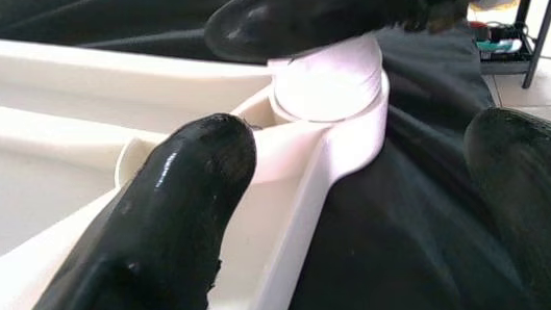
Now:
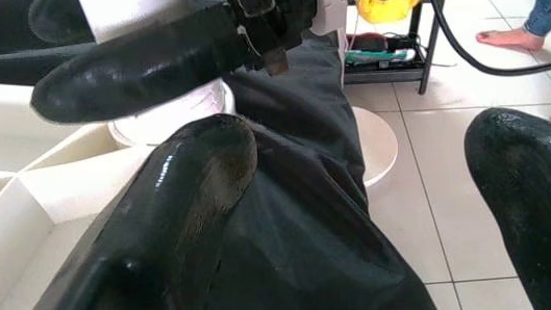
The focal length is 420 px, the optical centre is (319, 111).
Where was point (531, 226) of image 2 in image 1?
on the gripper
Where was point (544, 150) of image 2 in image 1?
on the gripper
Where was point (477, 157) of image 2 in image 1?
on the gripper
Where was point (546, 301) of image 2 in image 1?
on the gripper
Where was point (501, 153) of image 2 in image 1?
on the gripper
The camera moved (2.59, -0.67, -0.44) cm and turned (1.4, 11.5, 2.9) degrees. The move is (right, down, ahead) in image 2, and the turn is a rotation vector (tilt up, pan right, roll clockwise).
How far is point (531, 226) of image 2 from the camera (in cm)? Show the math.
Match in image 1: it moves with the camera, so can't triangulate
Depth ≈ 7.2 cm
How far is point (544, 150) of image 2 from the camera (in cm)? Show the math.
Match in image 1: it moves with the camera, so can't triangulate
Depth ≈ 7.2 cm
